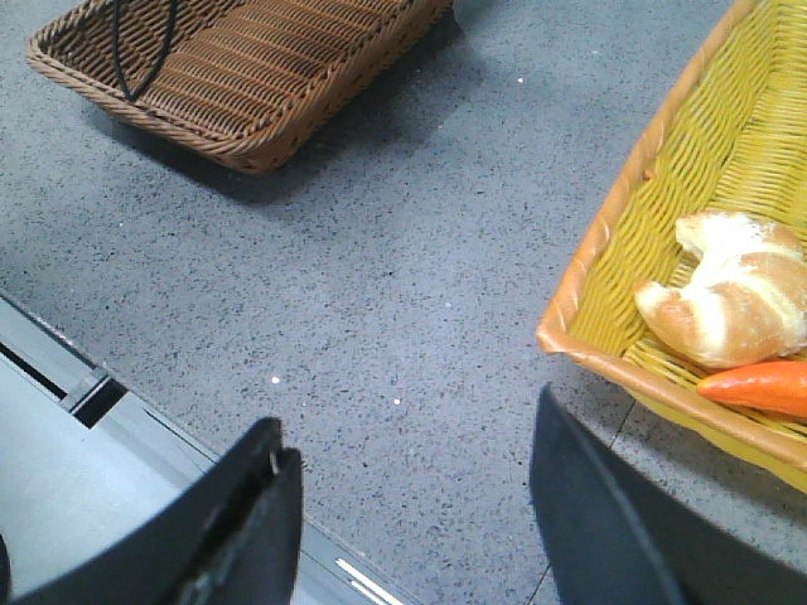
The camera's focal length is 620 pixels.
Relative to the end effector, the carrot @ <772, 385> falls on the right.
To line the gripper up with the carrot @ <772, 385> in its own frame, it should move 17.3 cm to the right and 7.7 cm down.
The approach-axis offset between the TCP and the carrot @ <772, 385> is 16.7 cm.
